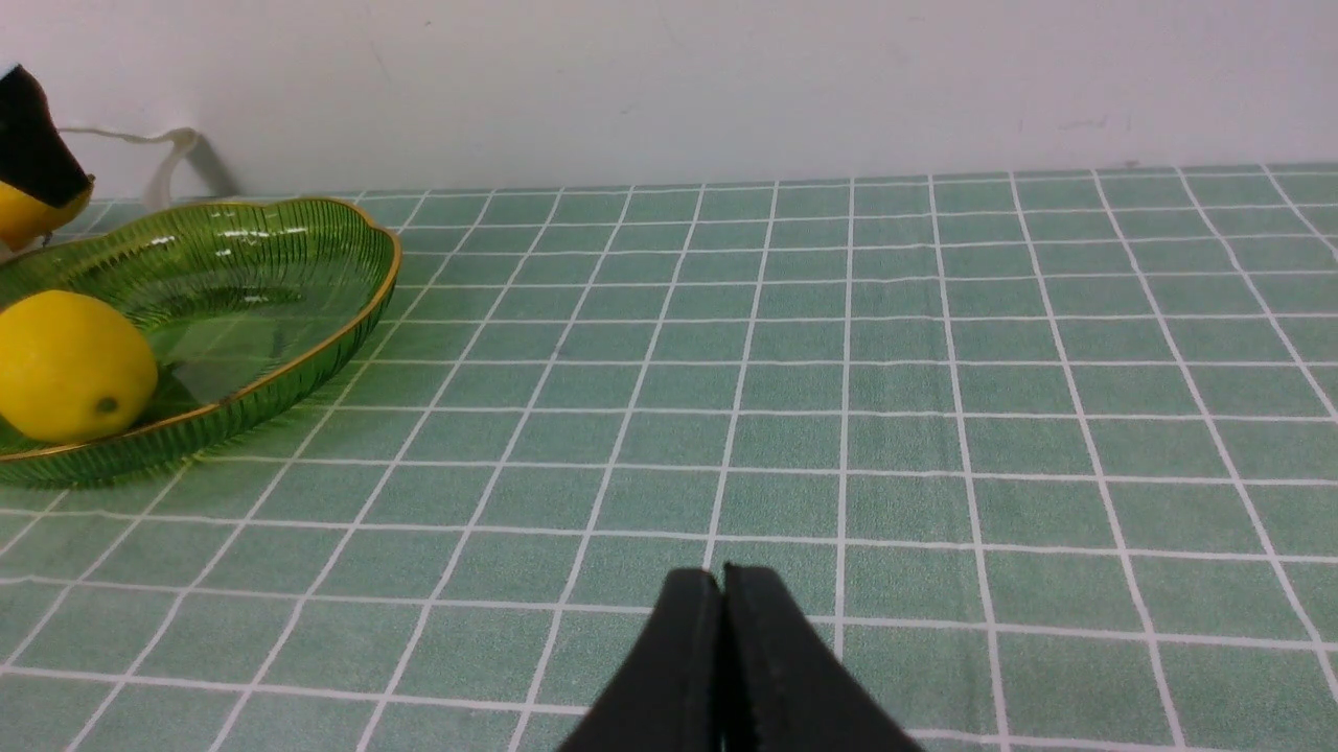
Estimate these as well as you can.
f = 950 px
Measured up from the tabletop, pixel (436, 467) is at 0.000 m.
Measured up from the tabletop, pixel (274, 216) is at 0.033 m.
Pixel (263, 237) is 0.023 m above the tabletop.
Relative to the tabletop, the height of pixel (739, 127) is 0.037 m.
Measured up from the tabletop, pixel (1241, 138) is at 0.019 m.
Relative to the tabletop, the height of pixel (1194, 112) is 0.036 m.
